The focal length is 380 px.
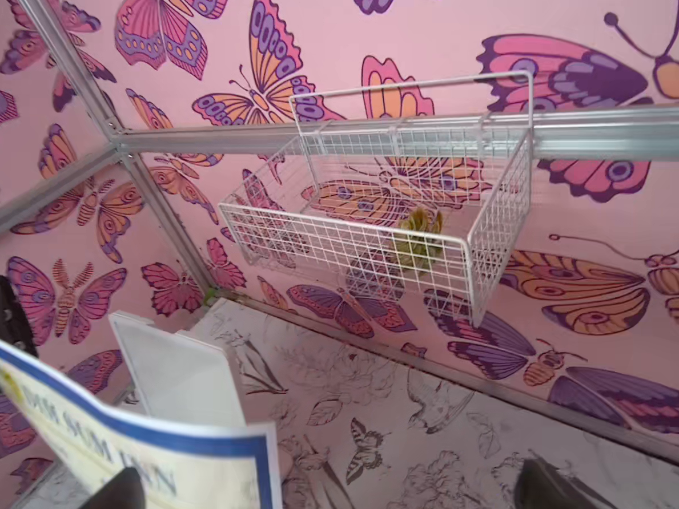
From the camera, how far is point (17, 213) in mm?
682

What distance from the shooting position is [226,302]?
95.1 cm

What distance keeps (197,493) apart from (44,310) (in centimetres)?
81.5

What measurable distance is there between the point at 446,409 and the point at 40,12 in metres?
0.922

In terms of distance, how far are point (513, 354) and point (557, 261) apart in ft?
0.590

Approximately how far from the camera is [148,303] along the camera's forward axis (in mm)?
919

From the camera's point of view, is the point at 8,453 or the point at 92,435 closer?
the point at 92,435

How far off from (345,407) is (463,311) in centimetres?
25.1

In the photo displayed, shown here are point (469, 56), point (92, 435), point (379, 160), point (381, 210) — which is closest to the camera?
point (92, 435)

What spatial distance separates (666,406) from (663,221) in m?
0.257

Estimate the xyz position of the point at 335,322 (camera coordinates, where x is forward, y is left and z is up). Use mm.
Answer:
(804, 10, -134)

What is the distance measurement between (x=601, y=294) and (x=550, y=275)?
0.178 ft

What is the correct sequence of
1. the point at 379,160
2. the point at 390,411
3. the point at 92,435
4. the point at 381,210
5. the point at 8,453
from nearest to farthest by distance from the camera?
the point at 92,435, the point at 379,160, the point at 381,210, the point at 390,411, the point at 8,453

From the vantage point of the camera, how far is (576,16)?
1.045 ft

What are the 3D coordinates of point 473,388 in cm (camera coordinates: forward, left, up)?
(62.2, -21.7, -20.4)

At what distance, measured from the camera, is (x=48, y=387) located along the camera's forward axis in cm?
16.2

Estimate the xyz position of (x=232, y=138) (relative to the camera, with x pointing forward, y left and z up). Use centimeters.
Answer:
(56.3, 15.7, 15.7)

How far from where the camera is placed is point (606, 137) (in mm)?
320

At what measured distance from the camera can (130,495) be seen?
0.286 ft

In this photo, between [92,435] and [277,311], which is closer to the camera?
[92,435]

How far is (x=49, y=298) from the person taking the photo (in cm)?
75.1

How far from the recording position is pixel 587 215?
0.401 m
